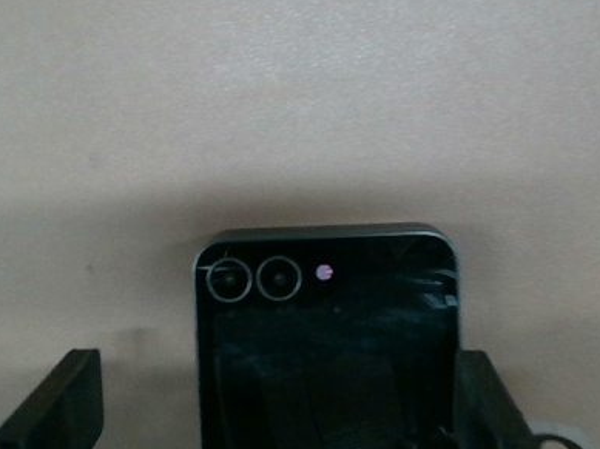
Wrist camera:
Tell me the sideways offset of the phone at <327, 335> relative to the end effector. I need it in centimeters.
1.3 to the right
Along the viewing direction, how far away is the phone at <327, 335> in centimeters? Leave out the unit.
15.3
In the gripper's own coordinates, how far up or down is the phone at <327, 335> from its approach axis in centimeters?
1.2 up
